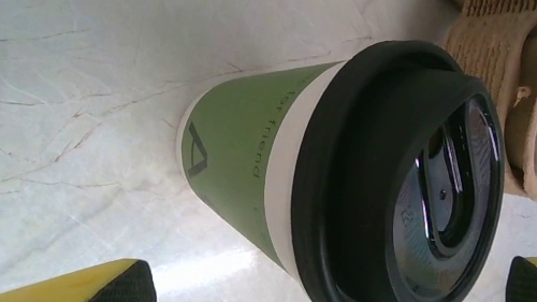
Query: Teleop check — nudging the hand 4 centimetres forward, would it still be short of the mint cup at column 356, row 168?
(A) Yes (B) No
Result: (B) No
